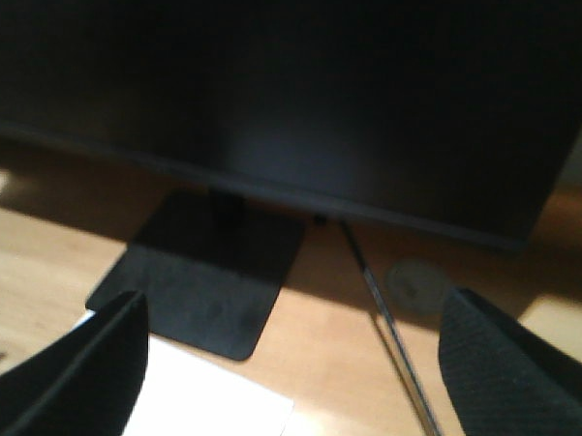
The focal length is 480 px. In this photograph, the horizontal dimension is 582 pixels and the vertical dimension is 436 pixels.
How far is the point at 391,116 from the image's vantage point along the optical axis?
295 mm

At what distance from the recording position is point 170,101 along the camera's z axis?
0.347 m

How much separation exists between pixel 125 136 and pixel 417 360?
0.331 meters

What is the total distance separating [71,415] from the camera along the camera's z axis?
81 mm

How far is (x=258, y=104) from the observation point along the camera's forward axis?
1.060 feet

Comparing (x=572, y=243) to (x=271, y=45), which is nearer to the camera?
(x=271, y=45)

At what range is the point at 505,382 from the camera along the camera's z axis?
0.091 metres

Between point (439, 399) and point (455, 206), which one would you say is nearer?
point (455, 206)

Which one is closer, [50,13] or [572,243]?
[50,13]

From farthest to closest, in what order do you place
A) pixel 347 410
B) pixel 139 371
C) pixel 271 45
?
1. pixel 347 410
2. pixel 271 45
3. pixel 139 371

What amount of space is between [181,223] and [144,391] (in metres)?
0.205

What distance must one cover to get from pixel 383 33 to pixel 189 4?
122 mm

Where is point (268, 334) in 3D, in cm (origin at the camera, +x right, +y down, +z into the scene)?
(-2.2, 11.5, 46.9)

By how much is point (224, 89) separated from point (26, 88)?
18.3cm

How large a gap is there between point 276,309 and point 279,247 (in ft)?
0.264

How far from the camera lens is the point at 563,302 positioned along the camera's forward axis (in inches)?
19.79

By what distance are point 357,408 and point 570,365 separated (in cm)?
36.4

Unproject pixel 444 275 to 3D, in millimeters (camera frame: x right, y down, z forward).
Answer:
(169, 63, 528)

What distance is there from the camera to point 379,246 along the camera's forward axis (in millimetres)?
558

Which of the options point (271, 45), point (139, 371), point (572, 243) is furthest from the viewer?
point (572, 243)

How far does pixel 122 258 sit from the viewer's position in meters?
0.529

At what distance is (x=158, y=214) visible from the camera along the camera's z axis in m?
0.580

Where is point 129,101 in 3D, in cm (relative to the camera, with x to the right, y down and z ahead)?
(-12.3, -8.8, 36.0)
